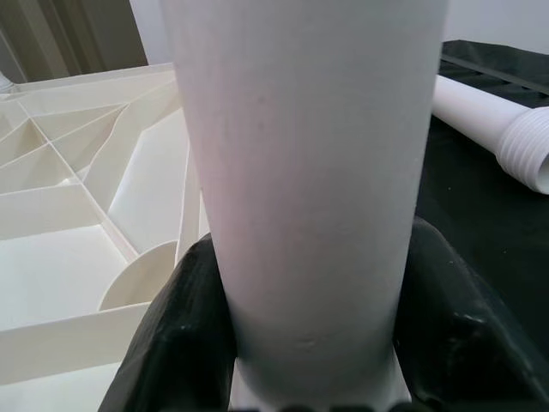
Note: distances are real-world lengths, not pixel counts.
(1) Could you work out the distance between the point at (362, 300) and the point at (422, 389)? Reply in plain English.
Solution: That's roughly 2.2 cm.
(2) Answer this for the image: the point at (485, 138) closer to the camera than the point at (381, 378)?
Solution: No
(3) Report the depth value at the point at (400, 384). Reply in plain English.
Solution: Its depth is about 7.4 cm.
(4) At what distance from the camera does the point at (362, 300) appear? Reply in plain English.
Solution: Estimated at 5.7 cm.
(5) Estimate how far from the lens the point at (422, 389) is. Reply in plain English.
Solution: It's 6.2 cm away.
(6) depth of the point at (218, 274)
Reply in plain English.
Solution: Somewhere near 6.6 cm.
(7) how far away is the point at (345, 312) from the camera in this shot
Reply in plain English.
Solution: About 5.7 cm from the camera.
